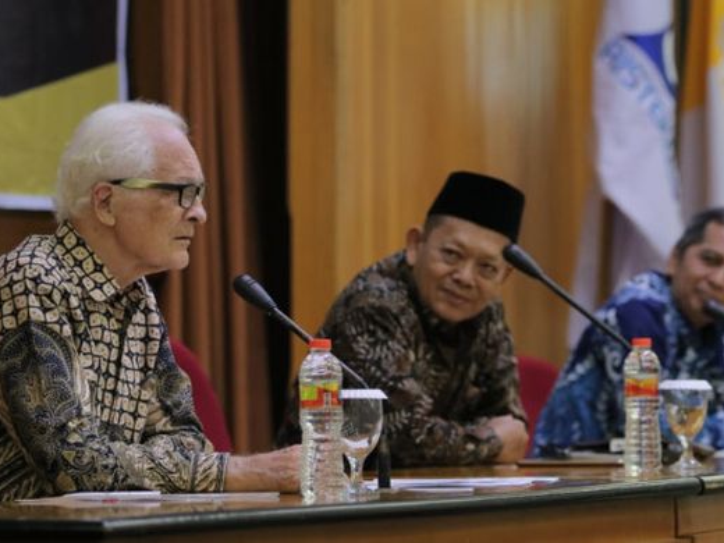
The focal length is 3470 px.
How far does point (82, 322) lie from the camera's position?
5539 millimetres

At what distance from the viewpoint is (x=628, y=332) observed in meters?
8.93

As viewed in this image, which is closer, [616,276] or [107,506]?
[107,506]

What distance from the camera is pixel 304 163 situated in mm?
9286

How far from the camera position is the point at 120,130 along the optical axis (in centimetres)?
583

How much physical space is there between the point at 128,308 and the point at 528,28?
17.1 feet

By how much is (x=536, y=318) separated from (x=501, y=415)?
2.96 meters

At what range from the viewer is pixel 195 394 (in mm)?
7203

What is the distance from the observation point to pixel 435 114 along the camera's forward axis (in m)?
10.0

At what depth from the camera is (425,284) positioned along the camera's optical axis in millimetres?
7746

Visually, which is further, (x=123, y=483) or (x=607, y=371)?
(x=607, y=371)

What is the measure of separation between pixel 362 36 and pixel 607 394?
4.70 ft

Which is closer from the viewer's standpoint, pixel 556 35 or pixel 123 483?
pixel 123 483

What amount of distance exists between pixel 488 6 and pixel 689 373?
6.08 feet

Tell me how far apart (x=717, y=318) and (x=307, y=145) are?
1.27m

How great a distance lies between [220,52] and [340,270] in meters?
0.66

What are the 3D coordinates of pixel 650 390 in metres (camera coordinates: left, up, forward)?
(-0.55, -0.23, 6.66)

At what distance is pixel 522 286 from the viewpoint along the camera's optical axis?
35.3 ft

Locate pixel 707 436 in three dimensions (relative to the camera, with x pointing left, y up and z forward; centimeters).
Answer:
(-85, -41, 858)

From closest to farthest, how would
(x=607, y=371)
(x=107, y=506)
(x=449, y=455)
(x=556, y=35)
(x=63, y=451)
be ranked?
1. (x=107, y=506)
2. (x=63, y=451)
3. (x=449, y=455)
4. (x=607, y=371)
5. (x=556, y=35)

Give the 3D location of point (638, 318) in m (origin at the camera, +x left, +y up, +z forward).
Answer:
(-0.71, -0.12, 8.96)

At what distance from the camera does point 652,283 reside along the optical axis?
9.28m

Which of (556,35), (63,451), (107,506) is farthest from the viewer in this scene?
(556,35)
